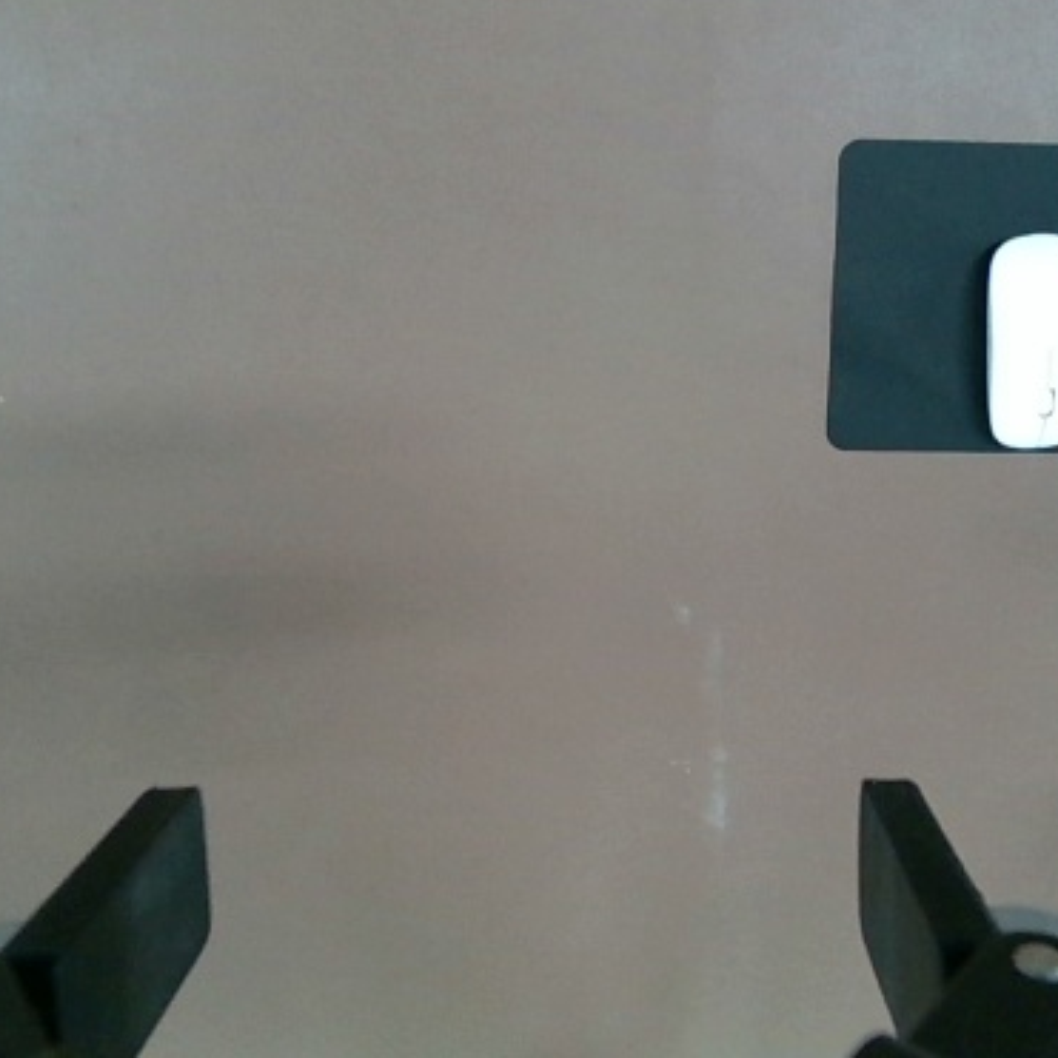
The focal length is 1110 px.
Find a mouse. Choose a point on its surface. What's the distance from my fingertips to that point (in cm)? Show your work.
Where the fingertips would meet: at (538, 803), depth ≈ 16.4 cm
Mouse: at (1045, 309), depth ≈ 56.4 cm
Forward = object depth - fingertip depth = 56.4 - 16.4 = 40.0 cm
Right of the fingertips ≈ 23.4 cm
Down from the fingertips ≈ -10.1 cm
Total distance = √(forward² + right² + down²) = √(40.0² + 23.4² + (-10.1)²) = 47.4 cm
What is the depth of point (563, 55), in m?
0.55
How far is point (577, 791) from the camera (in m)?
0.62
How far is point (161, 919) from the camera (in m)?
0.14
